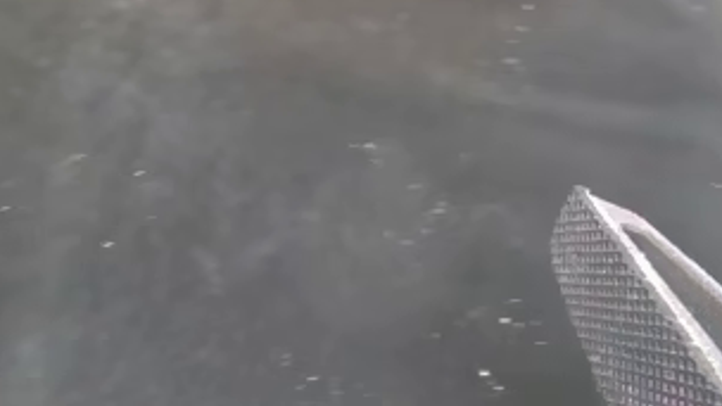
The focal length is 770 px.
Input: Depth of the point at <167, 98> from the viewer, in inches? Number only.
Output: 15.3
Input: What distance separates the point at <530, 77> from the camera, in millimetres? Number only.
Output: 448
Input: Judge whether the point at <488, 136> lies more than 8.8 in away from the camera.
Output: Yes.
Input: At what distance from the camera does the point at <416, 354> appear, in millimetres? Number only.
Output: 365
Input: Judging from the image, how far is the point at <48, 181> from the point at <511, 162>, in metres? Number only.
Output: 0.236
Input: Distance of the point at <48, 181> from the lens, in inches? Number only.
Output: 13.9
